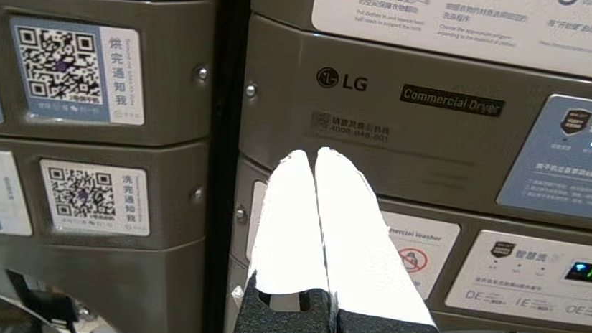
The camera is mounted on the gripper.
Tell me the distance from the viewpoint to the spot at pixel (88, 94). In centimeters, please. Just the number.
39.0

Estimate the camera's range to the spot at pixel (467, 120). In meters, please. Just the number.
0.364

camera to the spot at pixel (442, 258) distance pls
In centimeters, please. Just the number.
44.6

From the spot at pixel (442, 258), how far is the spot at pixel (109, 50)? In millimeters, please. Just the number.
347

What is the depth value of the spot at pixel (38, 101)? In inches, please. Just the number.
15.4

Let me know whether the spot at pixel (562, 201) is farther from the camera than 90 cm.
Nope.

